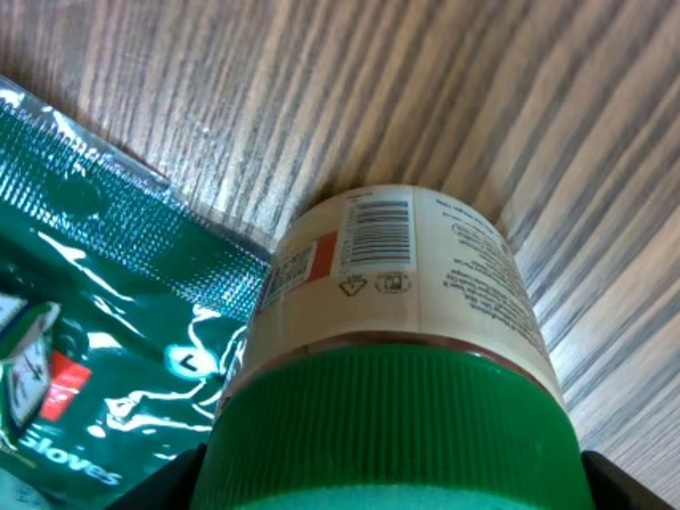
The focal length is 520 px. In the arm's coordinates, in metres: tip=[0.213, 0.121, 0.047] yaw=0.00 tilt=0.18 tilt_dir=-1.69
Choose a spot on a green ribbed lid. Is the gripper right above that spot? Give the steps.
Green ribbed lid: pixel (390, 462)
Going straight down, the gripper lands at: (399, 284)
Error right in the image ≈ 0.001 m
Error up in the image ≈ 0.028 m (as if seen from straight overhead; perspective puts the point's pixel below the landing spot)
Image right, in the arm's axes = (cos(yaw), sin(yaw)) = (cos(0.00), sin(0.00)) = (1.000, 0.000)
Image up, in the arm's axes = (-sin(yaw), cos(yaw)) = (0.000, 1.000)
Move = error right * image right + error up * image up = 0.001 * (1.000, 0.000) + 0.028 * (0.000, 1.000) = (0.001, 0.028) m
New position = tip + move = (0.213, 0.121) + (0.001, 0.028) = (0.214, 0.149) m
Length of the move = sqrt(0.001^2 + 0.028^2) = 0.028 m
Lined up (within 0.02 m)? 0.028 >= 0.02, so no
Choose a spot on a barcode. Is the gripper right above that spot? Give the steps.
Barcode: pixel (378, 231)
Going straight down, the gripper lands at: (399, 284)
Error right in the image ≈ -0.003 m
Error up in the image ≈ 0.032 m
Image right, in the arm's axes = (cos(yaw), sin(yaw)) = (cos(0.00), sin(0.00)) = (1.000, 0.000)
Image up, in the arm's axes = (-sin(yaw), cos(yaw)) = (0.000, 1.000)
Move = error right * image right + error up * image up = -0.003 * (1.000, 0.000) + 0.032 * (0.000, 1.000) = (-0.003, 0.032) m
New position = tip + move = (0.213, 0.121) + (-0.003, 0.032) = (0.210, 0.153) m
Length of the move = sqrt((-0.003)^2 + 0.032^2) = 0.032 m
Lined up (within 0.02 m)? 0.032 >= 0.02, so no
